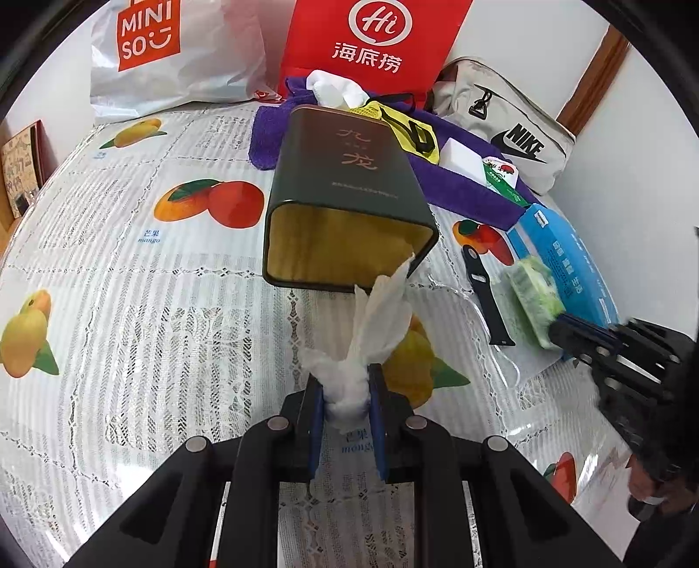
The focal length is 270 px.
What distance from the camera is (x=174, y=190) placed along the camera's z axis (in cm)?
16.0

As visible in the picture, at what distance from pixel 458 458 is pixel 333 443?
0.207 ft

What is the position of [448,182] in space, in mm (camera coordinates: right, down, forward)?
(96, -112, 216)

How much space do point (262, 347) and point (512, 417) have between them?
16.4 cm

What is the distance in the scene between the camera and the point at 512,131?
327 mm

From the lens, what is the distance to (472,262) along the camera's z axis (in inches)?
8.04

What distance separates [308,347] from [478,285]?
0.468ft

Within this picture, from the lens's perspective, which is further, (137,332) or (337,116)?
(337,116)

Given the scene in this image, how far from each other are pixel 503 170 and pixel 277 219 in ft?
1.242

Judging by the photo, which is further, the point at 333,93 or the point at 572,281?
the point at 333,93

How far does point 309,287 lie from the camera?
0.497 ft

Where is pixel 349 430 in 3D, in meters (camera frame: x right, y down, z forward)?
(0.002, 0.057, 0.111)

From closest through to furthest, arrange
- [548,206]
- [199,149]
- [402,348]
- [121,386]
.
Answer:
[121,386] → [402,348] → [199,149] → [548,206]

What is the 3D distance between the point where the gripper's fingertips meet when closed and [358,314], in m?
0.031

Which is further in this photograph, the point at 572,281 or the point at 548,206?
the point at 548,206

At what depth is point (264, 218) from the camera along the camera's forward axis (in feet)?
0.555

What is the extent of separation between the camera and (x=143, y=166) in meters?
0.164

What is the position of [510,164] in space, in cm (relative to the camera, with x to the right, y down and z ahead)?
(25.9, -21.9, 31.9)

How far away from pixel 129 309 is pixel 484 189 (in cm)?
30.1

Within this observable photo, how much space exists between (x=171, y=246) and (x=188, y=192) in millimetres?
54

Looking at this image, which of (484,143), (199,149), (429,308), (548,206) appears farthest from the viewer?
(548,206)

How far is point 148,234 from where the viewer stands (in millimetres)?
137

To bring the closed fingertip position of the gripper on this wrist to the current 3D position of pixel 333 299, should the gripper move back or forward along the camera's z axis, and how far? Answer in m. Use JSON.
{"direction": "forward", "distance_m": 0.023}

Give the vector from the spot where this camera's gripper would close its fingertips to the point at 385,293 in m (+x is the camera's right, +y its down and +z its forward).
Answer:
(0.021, -0.040, 0.007)

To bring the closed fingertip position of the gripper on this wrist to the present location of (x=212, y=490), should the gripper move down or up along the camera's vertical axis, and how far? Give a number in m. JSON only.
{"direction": "down", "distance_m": 0.018}

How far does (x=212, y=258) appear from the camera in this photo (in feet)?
0.470

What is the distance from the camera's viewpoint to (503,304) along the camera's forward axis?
0.646 feet
